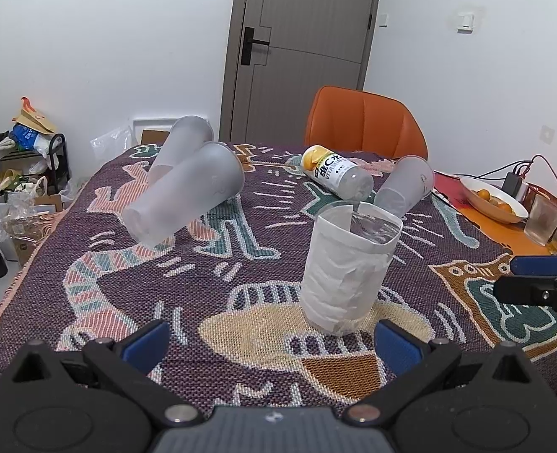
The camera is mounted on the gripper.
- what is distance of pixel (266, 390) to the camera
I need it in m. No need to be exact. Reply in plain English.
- About 0.2 m from the camera.
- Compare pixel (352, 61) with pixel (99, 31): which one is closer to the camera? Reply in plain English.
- Pixel (99, 31) is closer to the camera.
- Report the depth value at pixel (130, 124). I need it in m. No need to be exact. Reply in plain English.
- Around 1.6 m.
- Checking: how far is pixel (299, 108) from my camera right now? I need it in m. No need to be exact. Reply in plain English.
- Approximately 1.9 m.
